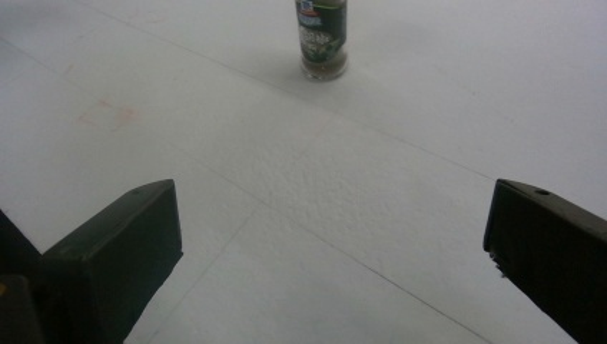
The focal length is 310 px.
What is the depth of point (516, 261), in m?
0.08
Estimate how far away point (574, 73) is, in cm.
24.0
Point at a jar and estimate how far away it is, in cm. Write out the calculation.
Pixel: (321, 36)
Endpoints: (299, 40), (345, 40)
Span in pixels = 345 − 299 = 46 px
Physical span ≈ 3.5 cm
Distance from the camera = focal length × physical span ÷ span in pixels = 310 × 3.5 ÷ 46 = 23.6 cm
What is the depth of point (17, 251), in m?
0.20
